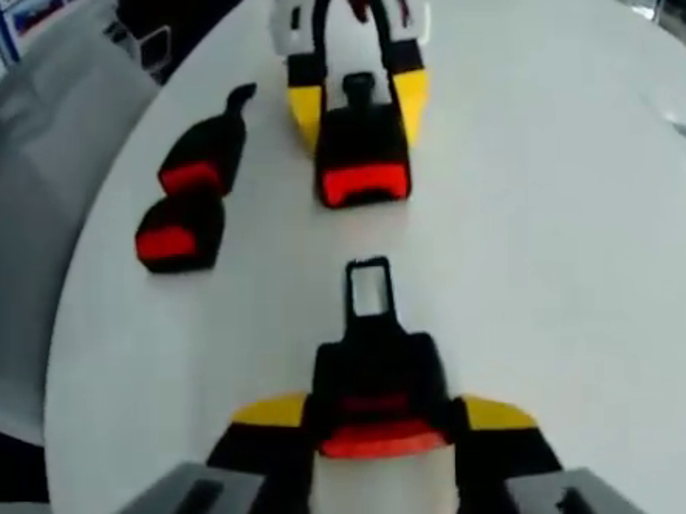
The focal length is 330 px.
Q1. Let me check the distance from the spot at pixel <490, 194> to the spot at pixel <236, 19>.
Options: 42.1 inches | 73.6 inches | 24.1 inches
A1. 24.1 inches

Q2. From the camera, how far is the spot at pixel <490, 194>?
Options: 17.4 inches | 27.5 inches | 11.0 inches | 6.9 inches
A2. 6.9 inches

Q3. How far back from the lens is the spot at pixel <412, 130>?
Options: 7.5 inches | 13.1 inches
A3. 7.5 inches

Q4. For the log: distance between the spot at pixel <434, 27> and the spot at pixel <104, 167>?
Options: 10.4 inches | 27.0 inches | 16.8 inches | 43.4 inches
A4. 16.8 inches

Q5. Depth to the spot at pixel <104, 167>, please.
Options: 11.3 inches | 6.3 inches
A5. 11.3 inches

